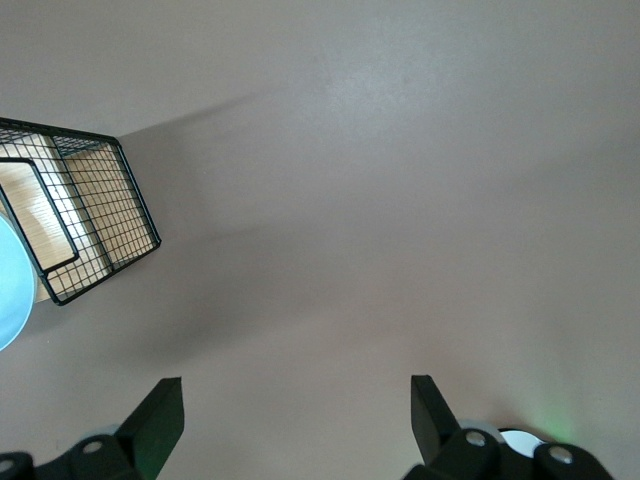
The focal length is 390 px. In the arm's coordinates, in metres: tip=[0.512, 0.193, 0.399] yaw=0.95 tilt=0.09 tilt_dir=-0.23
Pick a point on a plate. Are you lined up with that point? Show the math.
Plate: at (8, 290)
Going straight down, the gripper lands at: (302, 227)
Gap right in the image ≈ -0.295 m
Gap up in the image ≈ -0.030 m
Image right, in the arm's axes = (cos(yaw), sin(yaw)) = (cos(0.95), sin(0.95)) = (0.582, 0.813)
Image up, in the arm's axes = (-sin(yaw), cos(yaw)) = (-0.813, 0.582)
Move = gap right × image right + gap up × image up = -0.295 × (0.582, 0.813) + (-0.030) × (-0.813, 0.582) = (-0.147, -0.257) m
New position = tip + move = (0.512, 0.193) + (-0.147, -0.257) = (0.365, -0.064) m
Distance to move = √((-0.147)² + (-0.257)²) = 0.296 m
Lined up (within 0.02 m)? 0.296 ≥ 0.02, so no
